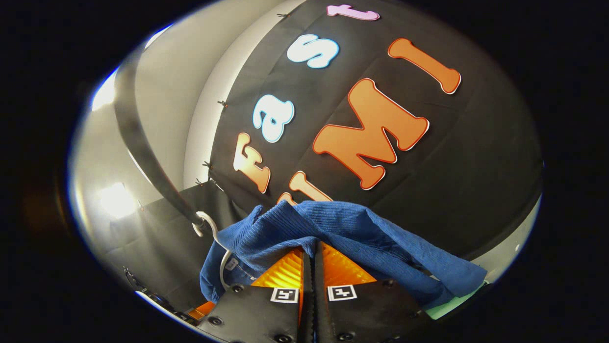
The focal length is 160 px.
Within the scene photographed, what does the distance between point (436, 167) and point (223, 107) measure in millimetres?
1243

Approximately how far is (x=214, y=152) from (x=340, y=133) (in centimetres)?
92.2

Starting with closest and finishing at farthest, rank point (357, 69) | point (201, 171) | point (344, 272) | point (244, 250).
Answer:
point (344, 272) < point (244, 250) < point (357, 69) < point (201, 171)

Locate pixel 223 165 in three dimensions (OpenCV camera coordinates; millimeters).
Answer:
(-565, -50, 1000)

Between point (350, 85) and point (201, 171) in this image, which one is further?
point (201, 171)

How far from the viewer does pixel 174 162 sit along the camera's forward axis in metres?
1.16

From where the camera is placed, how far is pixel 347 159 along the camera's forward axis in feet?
1.92

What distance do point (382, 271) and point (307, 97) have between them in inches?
26.29

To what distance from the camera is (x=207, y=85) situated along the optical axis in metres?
0.95

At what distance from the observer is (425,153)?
0.43 metres

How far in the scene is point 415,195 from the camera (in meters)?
0.50

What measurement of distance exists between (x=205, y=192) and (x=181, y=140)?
2.034ft

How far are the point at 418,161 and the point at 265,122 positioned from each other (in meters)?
0.71

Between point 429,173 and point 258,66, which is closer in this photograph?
point 429,173

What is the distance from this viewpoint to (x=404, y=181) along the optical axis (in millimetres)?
505

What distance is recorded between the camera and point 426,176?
0.46m

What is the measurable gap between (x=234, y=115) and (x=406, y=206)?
3.486 feet

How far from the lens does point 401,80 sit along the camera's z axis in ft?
1.25

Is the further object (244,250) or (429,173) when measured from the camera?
(429,173)

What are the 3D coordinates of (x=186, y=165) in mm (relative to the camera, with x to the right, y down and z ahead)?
(-1139, -79, 1206)

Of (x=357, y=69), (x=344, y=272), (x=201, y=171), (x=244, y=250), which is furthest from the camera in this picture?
(x=201, y=171)

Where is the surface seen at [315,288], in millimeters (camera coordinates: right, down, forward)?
(5, 73, 63)

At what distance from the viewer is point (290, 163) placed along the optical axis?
727mm
